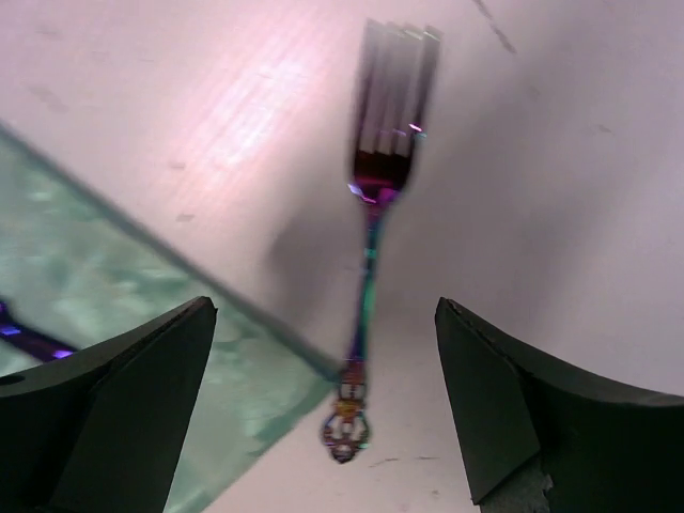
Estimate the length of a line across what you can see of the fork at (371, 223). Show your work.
True size ≈ 20.7 cm
Edge pixels: (333, 458), (403, 28)
Size in pixels = sqrt((403 - 333)^2 + (458 - 28)^2) = 436 px
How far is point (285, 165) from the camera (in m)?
0.172
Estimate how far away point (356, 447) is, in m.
0.222
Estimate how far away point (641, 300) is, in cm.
18.6
